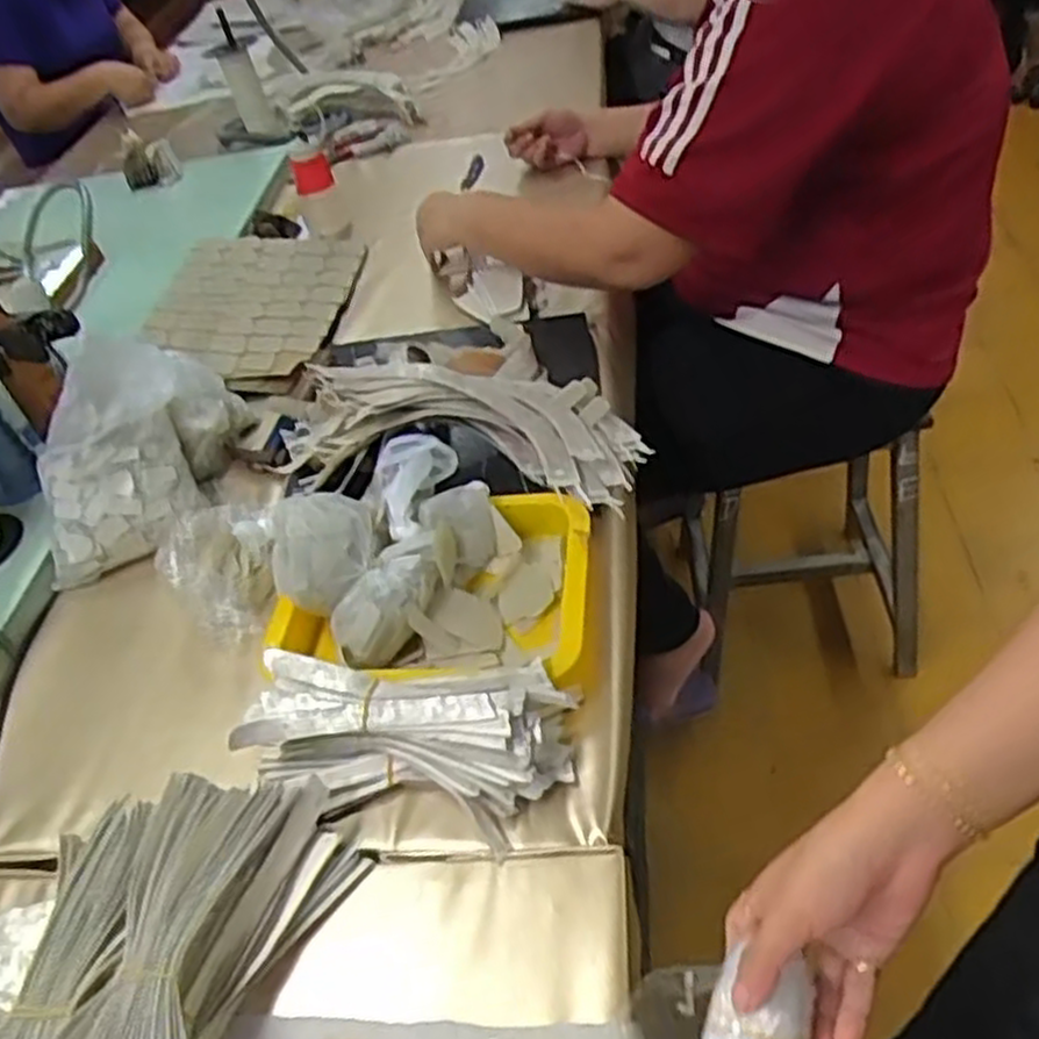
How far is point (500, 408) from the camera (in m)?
0.786
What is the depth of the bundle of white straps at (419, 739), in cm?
63.9
